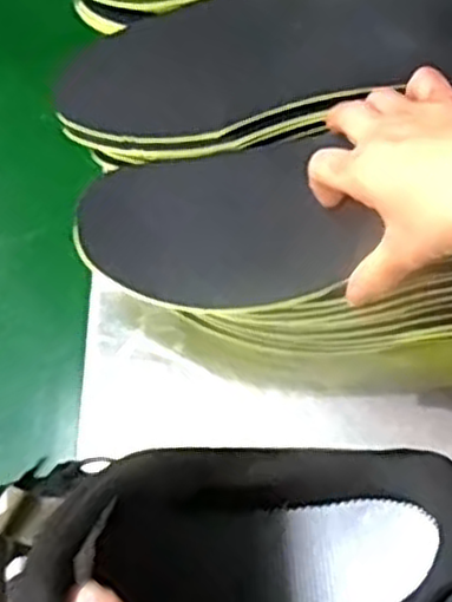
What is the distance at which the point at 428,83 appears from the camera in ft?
1.365

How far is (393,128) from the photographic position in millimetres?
402

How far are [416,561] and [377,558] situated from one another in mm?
23

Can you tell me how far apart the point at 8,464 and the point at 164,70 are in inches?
10.04

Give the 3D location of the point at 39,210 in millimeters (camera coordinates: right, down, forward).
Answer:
(-127, -63, 613)

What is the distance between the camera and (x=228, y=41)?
519 mm

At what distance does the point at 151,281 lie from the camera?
0.493 metres

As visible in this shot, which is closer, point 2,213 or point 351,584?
point 351,584

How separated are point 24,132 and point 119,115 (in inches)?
4.94

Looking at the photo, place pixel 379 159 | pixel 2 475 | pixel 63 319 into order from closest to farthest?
pixel 379 159 → pixel 2 475 → pixel 63 319

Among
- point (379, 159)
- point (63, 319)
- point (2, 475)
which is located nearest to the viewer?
point (379, 159)

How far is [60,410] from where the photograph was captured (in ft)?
1.784

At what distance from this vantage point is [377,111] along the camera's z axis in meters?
0.426

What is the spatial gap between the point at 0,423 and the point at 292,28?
0.294m

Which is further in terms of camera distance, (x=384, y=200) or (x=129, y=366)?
(x=129, y=366)

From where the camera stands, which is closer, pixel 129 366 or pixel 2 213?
pixel 129 366

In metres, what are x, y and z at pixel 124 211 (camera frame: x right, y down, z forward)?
(-0.058, -0.052, 0.510)

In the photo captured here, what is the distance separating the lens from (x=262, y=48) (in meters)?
0.509

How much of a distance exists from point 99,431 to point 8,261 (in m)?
0.140

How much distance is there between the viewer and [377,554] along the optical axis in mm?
421

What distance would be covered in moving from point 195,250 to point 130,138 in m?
0.086

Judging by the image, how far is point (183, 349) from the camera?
537 millimetres

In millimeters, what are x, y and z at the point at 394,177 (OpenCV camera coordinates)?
(78, -57, 385)
